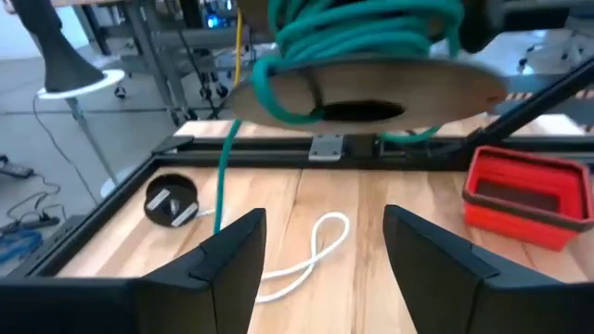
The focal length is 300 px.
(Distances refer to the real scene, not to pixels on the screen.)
Q: How far apart, point to point, are pixel (458, 253) and pixel (81, 67)?
A: 5.9 ft
Q: How far apart, point to point, are pixel (576, 78) and pixel (114, 65)?
A: 11.0 ft
Q: How far apart, point to point, are pixel (52, 38) and pixel (466, 162)?
A: 5.6 ft
Q: Please tell me whether pixel (114, 65) or pixel (458, 253) is farther from the camera.
A: pixel (114, 65)
Q: Say which is more distant from the camera: pixel (576, 78) or pixel (52, 38).
A: pixel (52, 38)
Q: Depth estimate for pixel (466, 162), please.
A: 1.4 ft
Q: Pixel (49, 154) — depth?
A: 7.5 ft
Q: what is distance of pixel (81, 67) to the camera
A: 4.7 ft
